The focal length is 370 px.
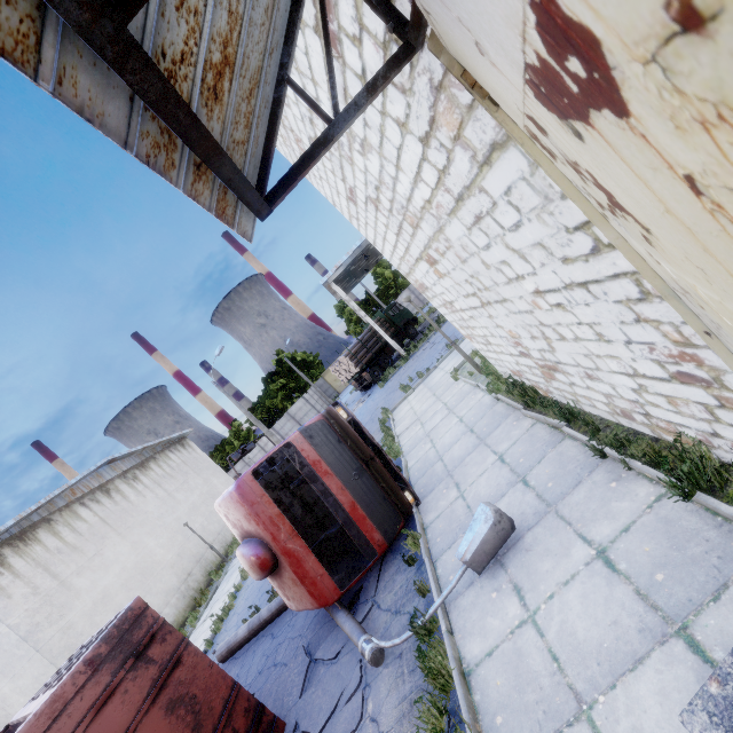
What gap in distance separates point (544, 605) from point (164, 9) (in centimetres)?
534

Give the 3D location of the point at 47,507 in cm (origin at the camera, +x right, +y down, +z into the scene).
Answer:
(-1440, 639, 1655)

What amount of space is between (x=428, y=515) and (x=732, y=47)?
7.81 metres

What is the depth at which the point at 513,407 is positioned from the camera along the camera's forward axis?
7.99 m

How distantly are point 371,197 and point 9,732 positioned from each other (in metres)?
13.1

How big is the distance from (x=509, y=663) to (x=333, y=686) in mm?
3265

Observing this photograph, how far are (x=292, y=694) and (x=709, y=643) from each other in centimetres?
625

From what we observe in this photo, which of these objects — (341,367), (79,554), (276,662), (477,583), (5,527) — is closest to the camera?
(477,583)

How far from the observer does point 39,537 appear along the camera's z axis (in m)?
15.4

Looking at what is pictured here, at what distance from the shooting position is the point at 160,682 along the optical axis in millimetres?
4965

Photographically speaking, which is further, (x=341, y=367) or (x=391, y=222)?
(x=341, y=367)

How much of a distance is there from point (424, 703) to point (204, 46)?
17.9 feet

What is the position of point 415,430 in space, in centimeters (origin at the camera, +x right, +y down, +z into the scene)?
(163, 213, 1228)

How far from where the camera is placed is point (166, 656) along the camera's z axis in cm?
526

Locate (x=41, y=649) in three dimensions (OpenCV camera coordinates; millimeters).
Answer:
(-11268, 9837, 12719)

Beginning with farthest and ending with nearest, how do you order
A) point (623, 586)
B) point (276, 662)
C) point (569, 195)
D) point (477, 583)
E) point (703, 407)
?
point (276, 662)
point (477, 583)
point (623, 586)
point (703, 407)
point (569, 195)

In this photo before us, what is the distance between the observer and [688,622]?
2902 mm

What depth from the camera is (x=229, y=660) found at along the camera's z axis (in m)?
9.74

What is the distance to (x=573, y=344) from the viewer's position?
419cm

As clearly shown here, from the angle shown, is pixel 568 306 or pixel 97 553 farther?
pixel 97 553

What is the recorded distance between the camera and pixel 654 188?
2.41 feet

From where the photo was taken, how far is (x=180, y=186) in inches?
60.6

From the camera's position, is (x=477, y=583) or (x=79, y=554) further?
(x=79, y=554)
